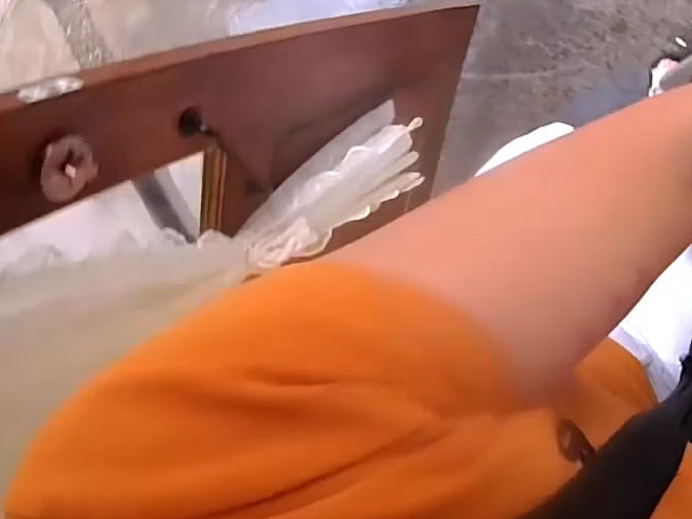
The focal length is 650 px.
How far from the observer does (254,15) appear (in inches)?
64.80

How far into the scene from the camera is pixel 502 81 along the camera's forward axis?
4.412 feet

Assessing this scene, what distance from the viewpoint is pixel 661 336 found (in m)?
0.505

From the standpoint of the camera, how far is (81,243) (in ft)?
1.682

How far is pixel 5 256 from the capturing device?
1.506ft

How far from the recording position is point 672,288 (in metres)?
0.558
